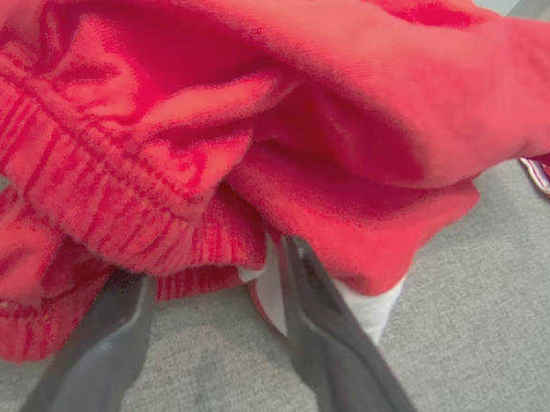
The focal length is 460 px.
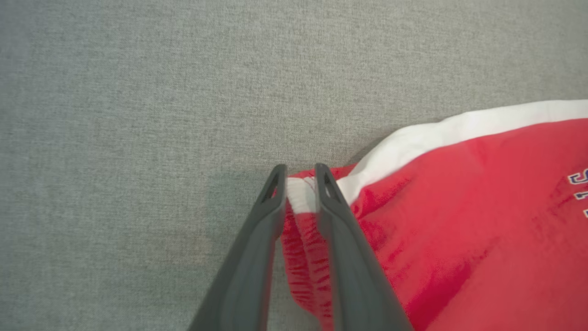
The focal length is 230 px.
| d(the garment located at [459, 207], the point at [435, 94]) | 7.8 centimetres |
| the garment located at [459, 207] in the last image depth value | 14.3 centimetres |
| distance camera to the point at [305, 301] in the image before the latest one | 8.7 centimetres |
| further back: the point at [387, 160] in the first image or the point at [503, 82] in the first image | the point at [503, 82] in the first image |
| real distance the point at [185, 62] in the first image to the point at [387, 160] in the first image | 5.3 centimetres |
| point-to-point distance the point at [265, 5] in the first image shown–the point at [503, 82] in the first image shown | 8.6 centimetres |
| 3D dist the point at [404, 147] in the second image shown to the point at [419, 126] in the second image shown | 2.0 centimetres |
